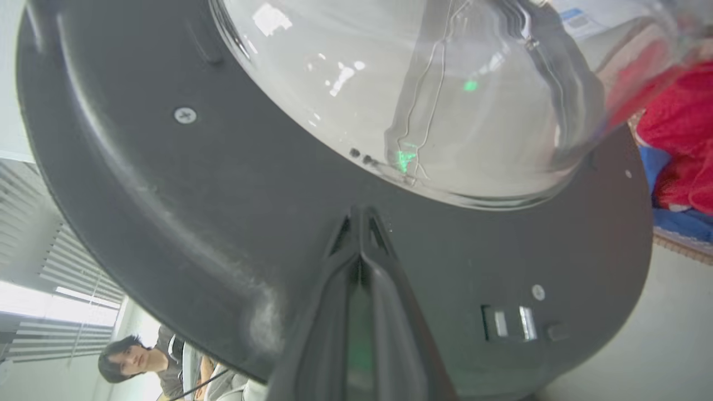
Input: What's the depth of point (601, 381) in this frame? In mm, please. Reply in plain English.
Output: Point (601, 381) appears at a camera distance of 430 mm.
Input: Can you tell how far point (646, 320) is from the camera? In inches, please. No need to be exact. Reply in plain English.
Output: In camera coordinates, point (646, 320) has a depth of 16 in.
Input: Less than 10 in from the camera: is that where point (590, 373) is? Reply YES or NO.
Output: NO.
